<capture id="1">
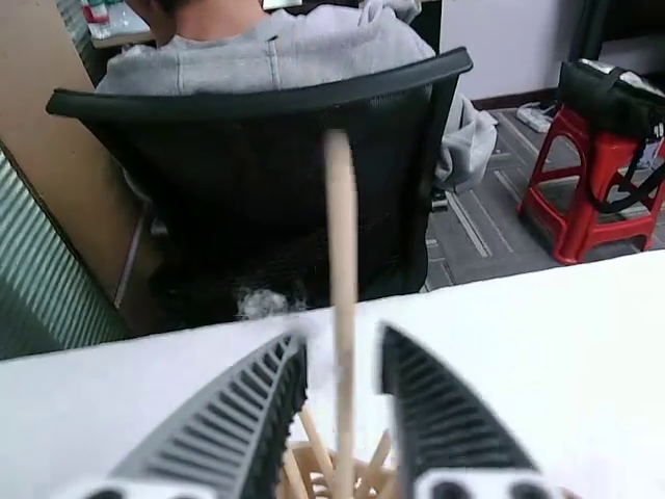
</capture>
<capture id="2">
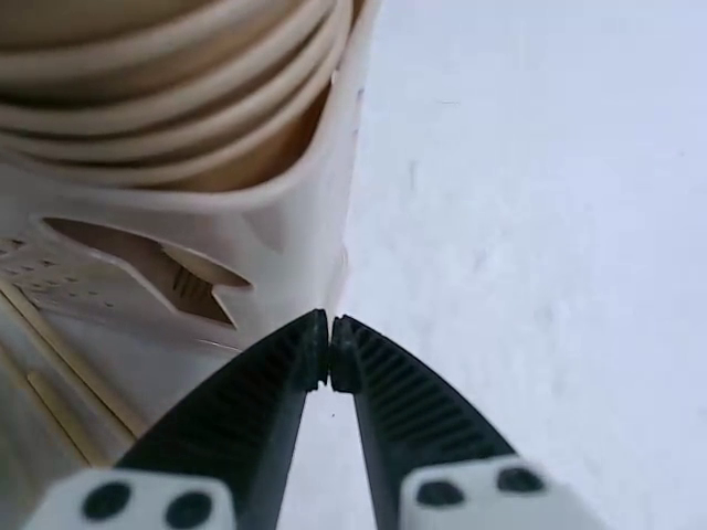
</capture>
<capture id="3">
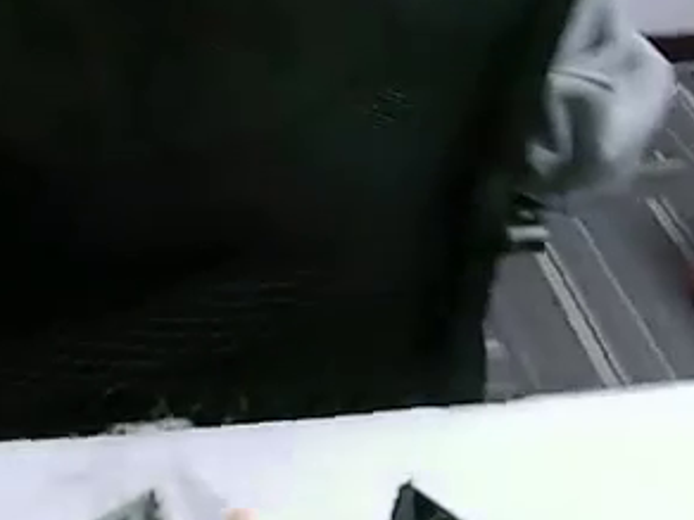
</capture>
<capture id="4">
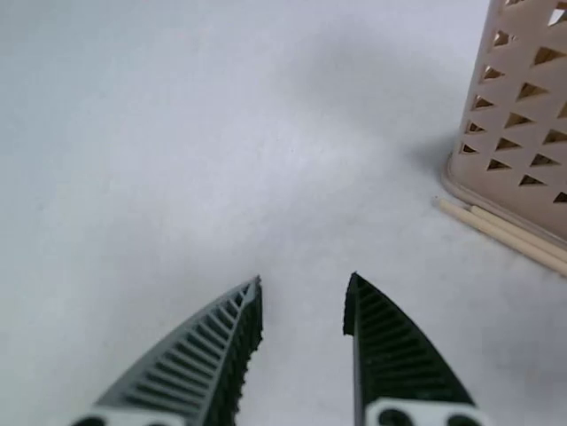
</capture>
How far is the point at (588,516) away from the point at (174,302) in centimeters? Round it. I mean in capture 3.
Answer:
39
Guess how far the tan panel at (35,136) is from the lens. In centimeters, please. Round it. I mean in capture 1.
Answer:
88
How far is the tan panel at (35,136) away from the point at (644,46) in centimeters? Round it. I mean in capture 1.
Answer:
233
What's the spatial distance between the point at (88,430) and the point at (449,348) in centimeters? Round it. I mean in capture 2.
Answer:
16
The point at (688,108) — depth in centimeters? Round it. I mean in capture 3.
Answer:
213
